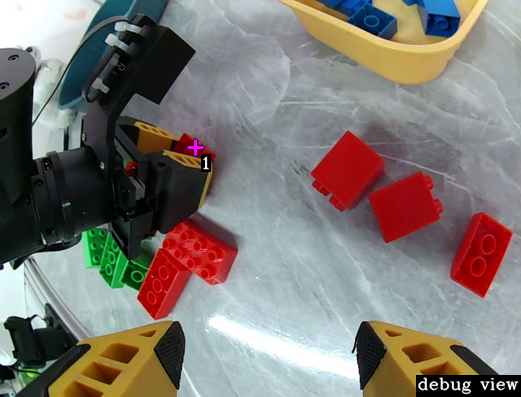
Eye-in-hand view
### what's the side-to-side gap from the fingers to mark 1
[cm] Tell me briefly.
6 cm left.

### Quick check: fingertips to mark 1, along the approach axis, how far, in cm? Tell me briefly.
Mark 1 is 17 cm ahead.

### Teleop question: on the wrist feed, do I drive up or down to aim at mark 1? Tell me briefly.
Up, as the camera sees it.

